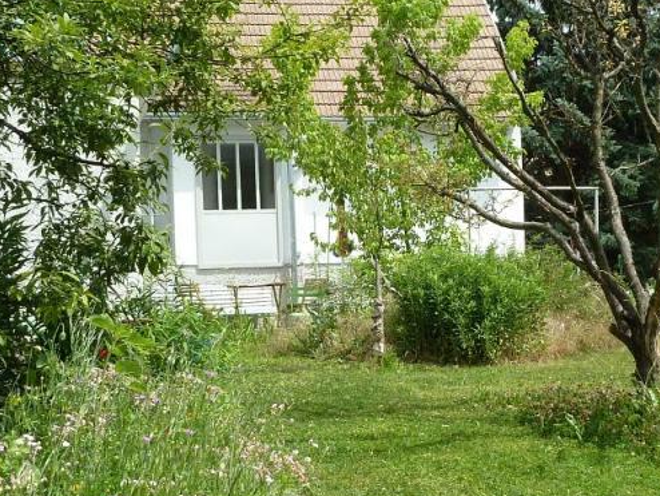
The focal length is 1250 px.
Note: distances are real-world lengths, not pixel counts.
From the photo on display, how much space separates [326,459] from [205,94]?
308cm

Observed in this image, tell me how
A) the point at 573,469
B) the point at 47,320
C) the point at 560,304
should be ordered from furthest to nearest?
the point at 560,304
the point at 573,469
the point at 47,320

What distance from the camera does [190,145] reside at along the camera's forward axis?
9.21 metres

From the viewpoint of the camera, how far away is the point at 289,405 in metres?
12.7

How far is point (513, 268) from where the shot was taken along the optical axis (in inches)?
698

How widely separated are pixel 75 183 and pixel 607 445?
15.9ft

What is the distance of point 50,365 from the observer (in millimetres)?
7809

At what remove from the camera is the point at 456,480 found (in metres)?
9.07

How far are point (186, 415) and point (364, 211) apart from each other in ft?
31.4

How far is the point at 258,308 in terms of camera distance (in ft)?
72.5

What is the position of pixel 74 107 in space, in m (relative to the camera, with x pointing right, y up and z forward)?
(-1.55, 0.85, 7.57)

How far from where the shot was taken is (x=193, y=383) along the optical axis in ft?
27.6

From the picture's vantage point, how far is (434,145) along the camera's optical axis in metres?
18.5

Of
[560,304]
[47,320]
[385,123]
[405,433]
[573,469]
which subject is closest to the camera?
[47,320]

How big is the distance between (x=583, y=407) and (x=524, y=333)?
238 inches

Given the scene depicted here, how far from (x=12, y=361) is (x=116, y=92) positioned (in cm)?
195

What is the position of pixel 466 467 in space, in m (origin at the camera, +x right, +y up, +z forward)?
(1.05, -1.69, 9.56)

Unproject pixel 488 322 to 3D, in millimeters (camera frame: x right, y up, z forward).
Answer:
(2119, -1004, 16677)

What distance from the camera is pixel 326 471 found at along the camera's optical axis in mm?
9602

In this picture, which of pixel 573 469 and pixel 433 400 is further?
pixel 433 400

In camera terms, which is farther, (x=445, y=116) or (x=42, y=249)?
(x=445, y=116)

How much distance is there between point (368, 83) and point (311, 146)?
127 cm
